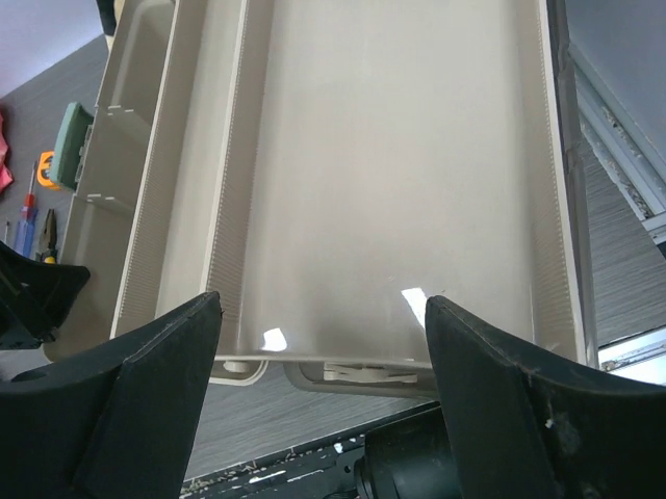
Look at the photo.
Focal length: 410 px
Is the point at (579, 449) nearer to the camera than the point at (313, 447), or the other way round?
the point at (579, 449)

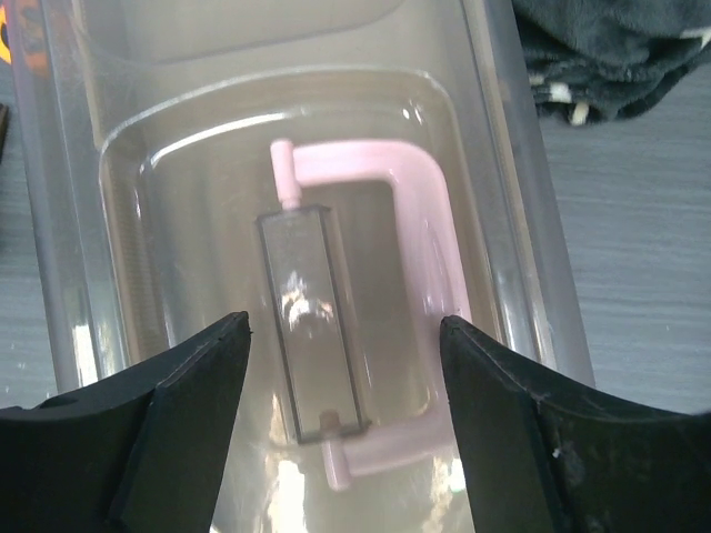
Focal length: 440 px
Is the point at (80, 485) nearer to the camera than the point at (696, 295), or the other way round?
the point at (80, 485)

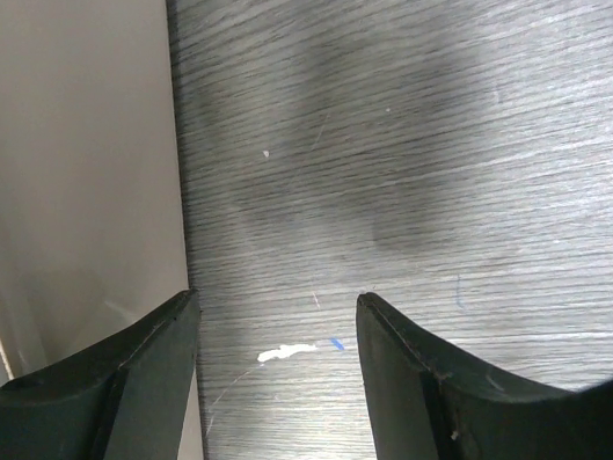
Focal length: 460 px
Is the point at (466, 269) nearer to the camera than the point at (567, 39), or the other way round?
the point at (567, 39)

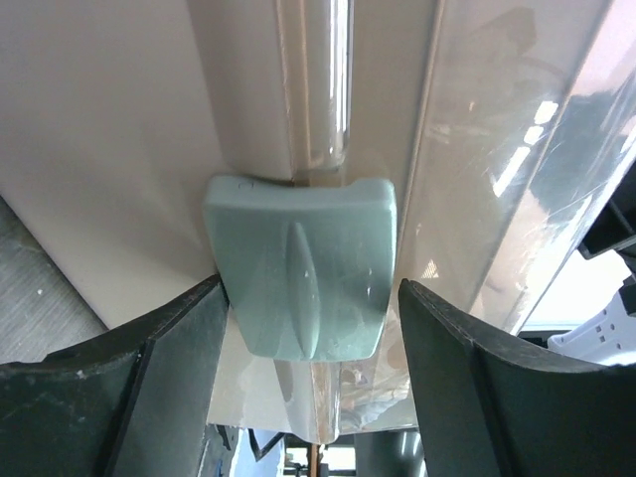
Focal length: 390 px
Is the point at (149, 463) nearer to the camera than the point at (307, 381), or the other way round?
the point at (149, 463)

